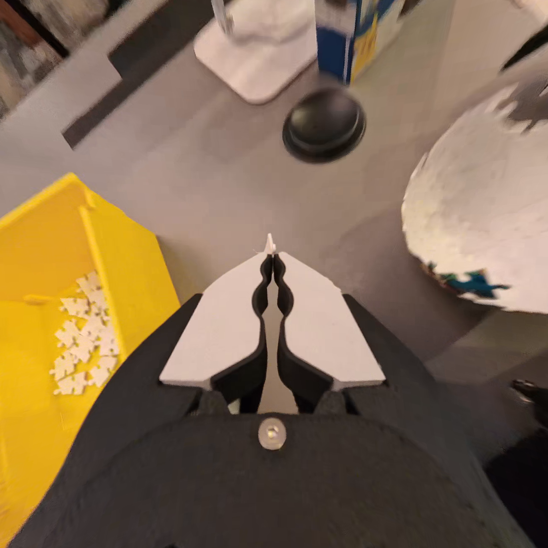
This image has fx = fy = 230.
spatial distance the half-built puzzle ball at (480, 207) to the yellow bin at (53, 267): 0.425 meters
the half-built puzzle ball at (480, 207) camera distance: 0.192 meters
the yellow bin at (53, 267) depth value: 0.255 meters
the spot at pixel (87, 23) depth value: 1.579 meters
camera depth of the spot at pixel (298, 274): 0.105 meters
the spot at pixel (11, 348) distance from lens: 0.255 meters
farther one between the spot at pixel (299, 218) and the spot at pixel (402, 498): The spot at pixel (299, 218)
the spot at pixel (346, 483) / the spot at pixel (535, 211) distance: 0.247 meters
